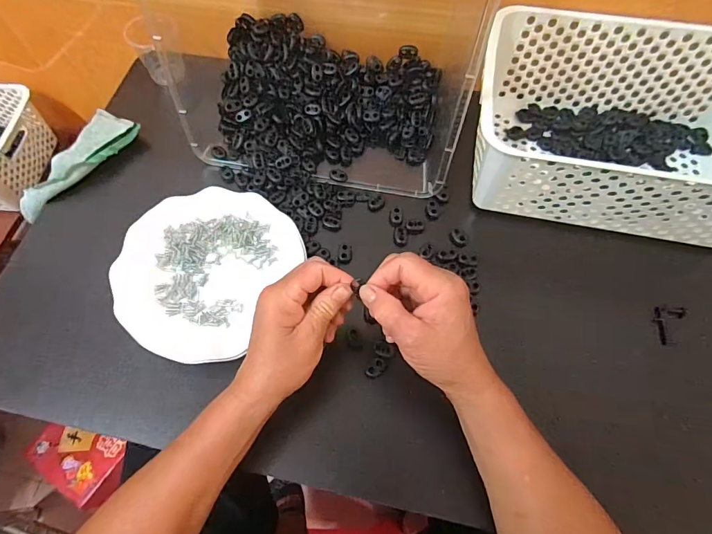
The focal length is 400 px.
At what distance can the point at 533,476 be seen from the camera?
285mm

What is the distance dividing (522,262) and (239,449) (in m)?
0.483

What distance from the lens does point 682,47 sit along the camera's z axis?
45.0 cm

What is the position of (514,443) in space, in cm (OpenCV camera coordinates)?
(11.0, 12.3, 28.9)

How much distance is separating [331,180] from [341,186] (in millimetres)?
14

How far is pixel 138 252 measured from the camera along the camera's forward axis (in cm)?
40.4

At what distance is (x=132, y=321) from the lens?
0.370 metres

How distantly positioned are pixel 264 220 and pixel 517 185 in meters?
0.260

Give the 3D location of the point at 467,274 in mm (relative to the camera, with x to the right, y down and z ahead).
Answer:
(114, 7, 426)

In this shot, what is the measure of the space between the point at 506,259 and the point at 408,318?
402 millimetres

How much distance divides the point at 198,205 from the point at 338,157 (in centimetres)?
17.2

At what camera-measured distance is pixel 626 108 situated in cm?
51.2

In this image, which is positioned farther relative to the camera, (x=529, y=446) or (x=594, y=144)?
(x=594, y=144)

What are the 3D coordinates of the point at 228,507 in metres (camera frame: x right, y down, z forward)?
(-0.161, 0.302, 0.500)

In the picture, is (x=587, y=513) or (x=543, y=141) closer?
(x=587, y=513)

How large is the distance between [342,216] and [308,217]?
38 millimetres

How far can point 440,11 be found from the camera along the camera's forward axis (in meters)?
0.454

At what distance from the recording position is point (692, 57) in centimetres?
45.6

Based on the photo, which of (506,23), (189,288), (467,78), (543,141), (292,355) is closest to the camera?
(292,355)

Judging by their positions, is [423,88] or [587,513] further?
[423,88]

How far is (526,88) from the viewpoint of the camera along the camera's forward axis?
1.693 feet

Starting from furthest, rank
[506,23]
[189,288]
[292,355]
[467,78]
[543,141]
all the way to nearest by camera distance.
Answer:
[543,141] → [506,23] → [189,288] → [467,78] → [292,355]

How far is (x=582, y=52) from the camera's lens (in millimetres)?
470
